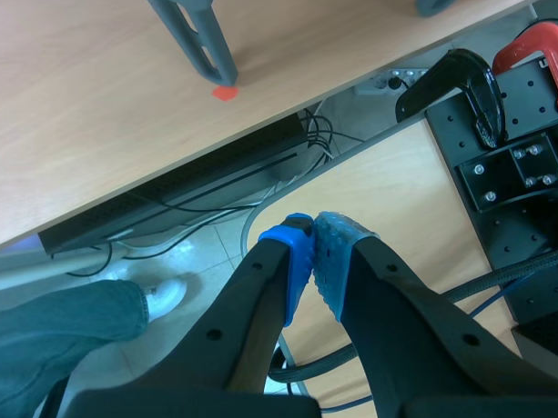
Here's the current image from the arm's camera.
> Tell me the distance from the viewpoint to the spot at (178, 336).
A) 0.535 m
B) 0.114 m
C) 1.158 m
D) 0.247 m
C
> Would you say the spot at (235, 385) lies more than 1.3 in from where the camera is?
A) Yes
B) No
A
